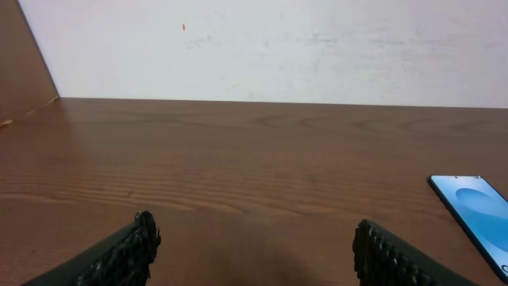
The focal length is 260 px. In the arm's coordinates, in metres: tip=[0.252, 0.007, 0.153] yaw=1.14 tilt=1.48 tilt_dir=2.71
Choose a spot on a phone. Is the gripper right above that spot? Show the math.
Phone: pixel (477, 206)
Going straight down, the gripper lands: below the image
Offset right in the image ≈ 0.276 m
Offset up in the image ≈ 0.166 m
Image right, in the arm's axes = (cos(yaw), sin(yaw)) = (cos(1.14), sin(1.14)) = (0.418, 0.909)
Image up, in the arm's axes = (-sin(yaw), cos(yaw)) = (-0.909, 0.418)
Move = offset right * image right + offset up * image up = 0.276 * (0.418, 0.909) + 0.166 * (-0.909, 0.418) = (-0.036, 0.320) m
Goal = tip + move = (0.252, 0.007) + (-0.036, 0.320) = (0.216, 0.327) m
Length of the move = sqrt((-0.036)^2 + 0.320^2) = 0.322 m
Lined up (within 0.02 m)? 0.322 >= 0.02, so no
